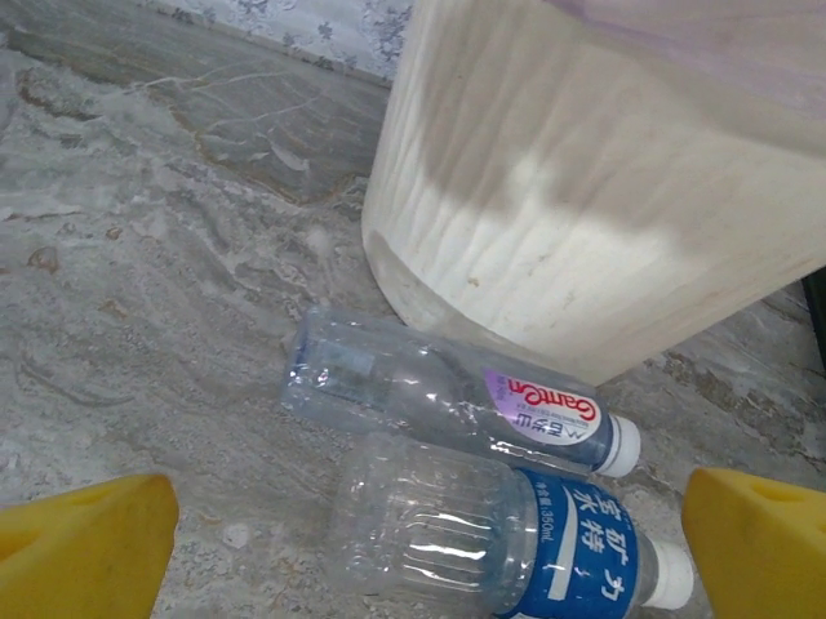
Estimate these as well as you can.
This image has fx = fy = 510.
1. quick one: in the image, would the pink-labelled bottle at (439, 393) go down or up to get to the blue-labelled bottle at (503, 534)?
Down
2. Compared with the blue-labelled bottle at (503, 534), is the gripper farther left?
Yep
